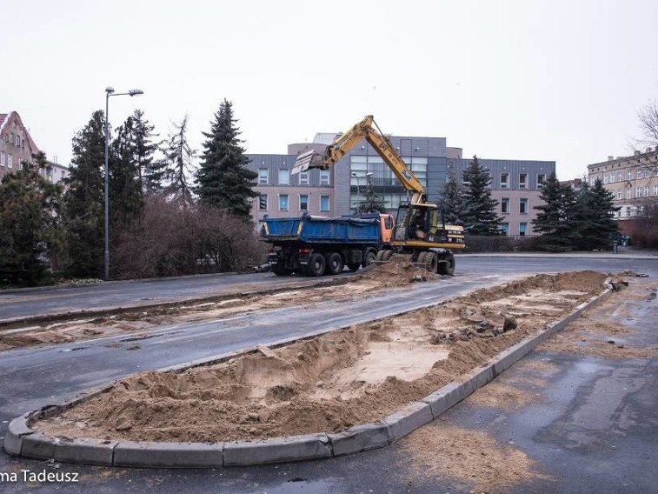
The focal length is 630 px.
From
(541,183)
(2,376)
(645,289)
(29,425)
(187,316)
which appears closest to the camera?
(29,425)

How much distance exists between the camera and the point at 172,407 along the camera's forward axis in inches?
234

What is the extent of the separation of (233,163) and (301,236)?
15.8 m

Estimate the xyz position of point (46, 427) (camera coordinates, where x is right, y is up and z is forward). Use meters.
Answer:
(-2.60, -1.66, 5.70)

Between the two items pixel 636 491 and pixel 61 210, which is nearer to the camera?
pixel 636 491

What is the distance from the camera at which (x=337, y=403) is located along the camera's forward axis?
611cm

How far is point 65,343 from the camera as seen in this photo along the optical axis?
10.9 m

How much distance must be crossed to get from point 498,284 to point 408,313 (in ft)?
31.4

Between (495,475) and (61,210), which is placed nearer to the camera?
(495,475)

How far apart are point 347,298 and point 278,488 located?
45.6 feet

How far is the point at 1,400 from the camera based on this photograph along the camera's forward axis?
23.2ft

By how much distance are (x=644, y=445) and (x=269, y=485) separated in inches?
138

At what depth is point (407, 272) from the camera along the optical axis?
24.9 m

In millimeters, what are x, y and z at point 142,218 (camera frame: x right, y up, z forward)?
(-8718, 1324, 29124)

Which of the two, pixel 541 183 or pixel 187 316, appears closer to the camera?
pixel 187 316

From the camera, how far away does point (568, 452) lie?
5.56m

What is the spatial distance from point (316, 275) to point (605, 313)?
14577 millimetres

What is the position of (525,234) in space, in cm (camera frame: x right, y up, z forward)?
(2484, 160, 7982)

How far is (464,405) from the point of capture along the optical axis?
6992 millimetres

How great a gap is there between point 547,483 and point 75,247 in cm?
2500

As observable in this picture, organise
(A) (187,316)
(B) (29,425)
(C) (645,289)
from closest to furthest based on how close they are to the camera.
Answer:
(B) (29,425)
(A) (187,316)
(C) (645,289)

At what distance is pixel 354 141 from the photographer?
2621 cm

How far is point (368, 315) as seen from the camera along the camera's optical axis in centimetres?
1461
